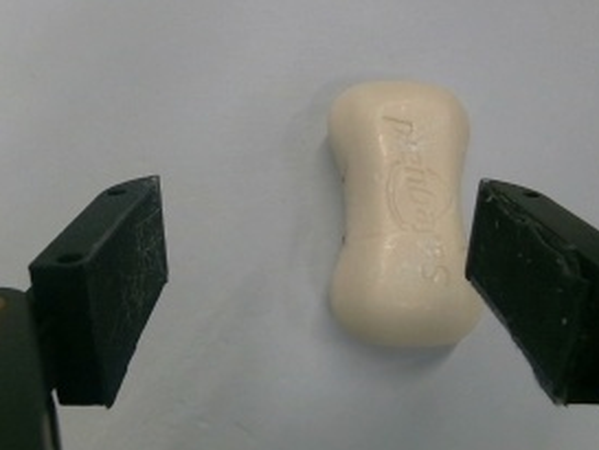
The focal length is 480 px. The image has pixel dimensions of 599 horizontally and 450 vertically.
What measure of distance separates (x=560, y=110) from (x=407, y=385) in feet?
0.434

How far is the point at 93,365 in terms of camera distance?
2.97 inches

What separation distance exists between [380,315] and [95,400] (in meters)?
0.095

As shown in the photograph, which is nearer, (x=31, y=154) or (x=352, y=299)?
(x=352, y=299)

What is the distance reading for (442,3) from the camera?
0.681 ft

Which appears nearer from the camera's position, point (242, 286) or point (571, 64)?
point (242, 286)

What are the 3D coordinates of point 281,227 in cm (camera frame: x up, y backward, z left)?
(-0.1, -18.2, 0.7)

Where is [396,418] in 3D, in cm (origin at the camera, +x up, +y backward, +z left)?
(-6.9, -17.1, -3.4)

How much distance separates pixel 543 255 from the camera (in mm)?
84

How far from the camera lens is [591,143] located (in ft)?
0.664

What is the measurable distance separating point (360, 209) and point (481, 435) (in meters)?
0.093

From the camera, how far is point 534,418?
0.176 meters

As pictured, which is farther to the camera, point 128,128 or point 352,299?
point 128,128

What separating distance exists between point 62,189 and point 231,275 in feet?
0.235

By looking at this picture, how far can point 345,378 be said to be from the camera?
17.2cm

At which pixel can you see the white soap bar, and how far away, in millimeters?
[398, 216], 155 millimeters

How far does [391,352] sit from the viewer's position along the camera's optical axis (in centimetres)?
17.6

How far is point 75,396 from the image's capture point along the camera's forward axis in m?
0.077
